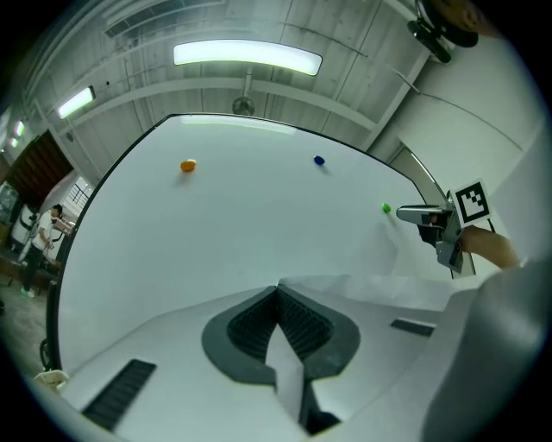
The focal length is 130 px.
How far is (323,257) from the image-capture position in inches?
7.11

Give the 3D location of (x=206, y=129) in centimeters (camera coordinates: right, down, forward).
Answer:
(-19.2, -25.2, 29.1)

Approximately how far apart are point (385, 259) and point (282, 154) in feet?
1.034

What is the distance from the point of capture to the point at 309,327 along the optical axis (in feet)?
0.213

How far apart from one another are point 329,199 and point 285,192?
0.289 feet

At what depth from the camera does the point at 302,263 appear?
0.558 feet

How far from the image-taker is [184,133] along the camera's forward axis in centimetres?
26.9

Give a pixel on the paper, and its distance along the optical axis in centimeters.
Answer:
[389, 289], 17.2 centimeters

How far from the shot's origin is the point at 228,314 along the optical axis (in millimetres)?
63

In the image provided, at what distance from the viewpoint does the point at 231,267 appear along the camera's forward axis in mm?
149

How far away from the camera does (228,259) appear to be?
6.02 inches

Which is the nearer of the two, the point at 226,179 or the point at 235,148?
the point at 226,179

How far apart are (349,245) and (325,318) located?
17.5 cm

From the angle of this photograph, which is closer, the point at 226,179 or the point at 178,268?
the point at 178,268

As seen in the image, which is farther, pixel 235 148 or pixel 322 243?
pixel 235 148

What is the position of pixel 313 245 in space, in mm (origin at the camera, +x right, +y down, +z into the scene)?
(55, 37, 187)

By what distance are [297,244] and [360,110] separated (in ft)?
6.128

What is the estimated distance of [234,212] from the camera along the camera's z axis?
186 mm
